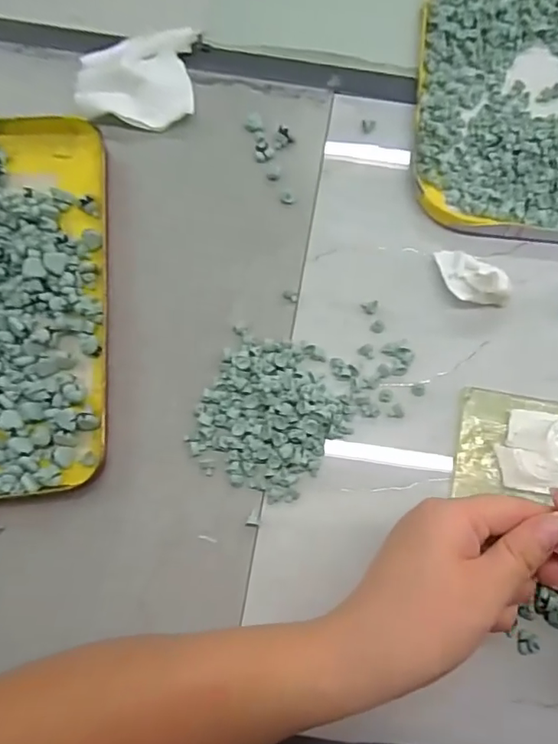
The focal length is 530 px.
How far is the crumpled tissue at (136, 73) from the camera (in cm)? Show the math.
Edges: (74, 85), (192, 85)
True size ~ 7.8 cm
Size in the image = 192 - 74 = 118 px
Distance = focal length * true size / size in the image = 530 * 7.8 / 118 = 35.0 cm
